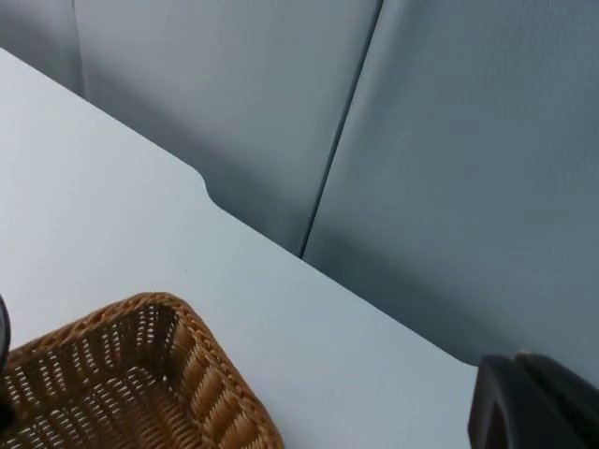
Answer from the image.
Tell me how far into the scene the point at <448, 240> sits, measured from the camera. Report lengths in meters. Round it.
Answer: The depth is 0.61 m.
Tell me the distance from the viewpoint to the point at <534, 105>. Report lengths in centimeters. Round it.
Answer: Its depth is about 48 cm.
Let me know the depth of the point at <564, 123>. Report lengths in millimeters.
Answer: Approximately 471 mm.
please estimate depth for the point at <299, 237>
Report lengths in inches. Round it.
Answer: About 29 in from the camera.
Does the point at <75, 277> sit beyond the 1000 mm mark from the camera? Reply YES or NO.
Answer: NO
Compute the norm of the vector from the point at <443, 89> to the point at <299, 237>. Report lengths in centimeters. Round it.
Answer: approx 29 cm
